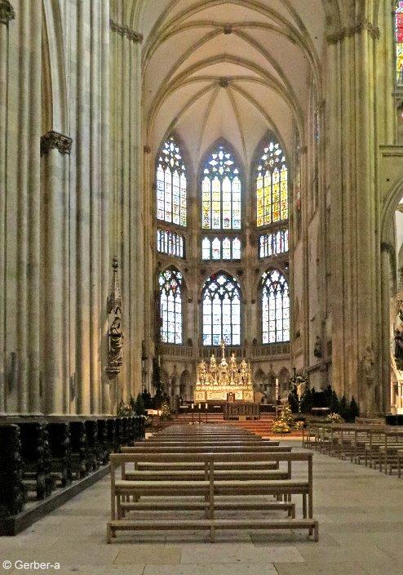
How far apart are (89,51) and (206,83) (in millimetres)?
35554

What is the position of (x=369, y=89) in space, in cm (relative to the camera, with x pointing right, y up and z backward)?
(735, 863, -3497)

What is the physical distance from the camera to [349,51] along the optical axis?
1396 inches

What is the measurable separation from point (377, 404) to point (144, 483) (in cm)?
2735

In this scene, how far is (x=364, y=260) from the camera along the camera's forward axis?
33.8 m

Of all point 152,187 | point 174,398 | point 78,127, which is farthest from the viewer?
point 152,187

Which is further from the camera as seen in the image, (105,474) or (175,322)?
(175,322)

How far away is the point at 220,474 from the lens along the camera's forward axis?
6.67m

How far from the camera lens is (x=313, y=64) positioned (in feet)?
140

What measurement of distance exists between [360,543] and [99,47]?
18833mm

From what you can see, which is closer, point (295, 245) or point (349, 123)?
point (349, 123)

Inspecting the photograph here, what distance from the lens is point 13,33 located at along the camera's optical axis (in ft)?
42.9

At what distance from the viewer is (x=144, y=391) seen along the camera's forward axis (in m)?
38.3

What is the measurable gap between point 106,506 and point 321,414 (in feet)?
84.1

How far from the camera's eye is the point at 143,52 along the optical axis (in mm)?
41000

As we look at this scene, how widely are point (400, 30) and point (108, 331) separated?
74.3 feet

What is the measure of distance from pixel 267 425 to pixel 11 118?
21670 millimetres

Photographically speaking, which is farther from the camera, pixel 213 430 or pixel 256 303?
pixel 256 303

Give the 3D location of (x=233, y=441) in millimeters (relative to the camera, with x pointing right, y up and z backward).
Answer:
(358, -1708, -8898)

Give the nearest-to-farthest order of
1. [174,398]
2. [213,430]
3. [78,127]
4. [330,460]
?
[213,430]
[330,460]
[78,127]
[174,398]

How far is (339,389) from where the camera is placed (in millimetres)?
34219

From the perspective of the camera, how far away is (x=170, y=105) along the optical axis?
5572cm

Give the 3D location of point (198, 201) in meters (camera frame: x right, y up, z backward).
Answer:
(-0.22, 6.57, -61.12)
